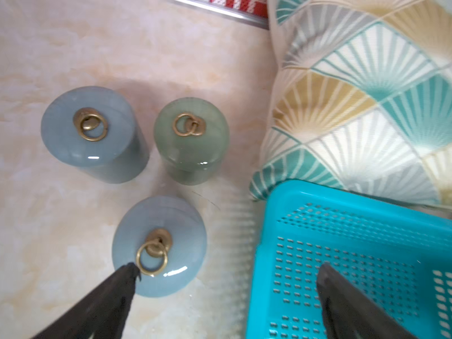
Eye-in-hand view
* **jaw tips to the pillow at (380, 117) forward along the tool axis (centimeters):** 11.3
* **jaw tips to the turquoise perforated plastic basket at (414, 258) forward along the tool axis (centimeters):** 15.1
* **jaw tips to the green canister at (191, 127) forward along the tool axis (centimeters):** 12.4
* **jaw tips to the grey canister at (90, 128) forward along the tool axis (centimeters):** 10.6
* **the green canister at (191, 127) lateral side relative to the gripper:** left
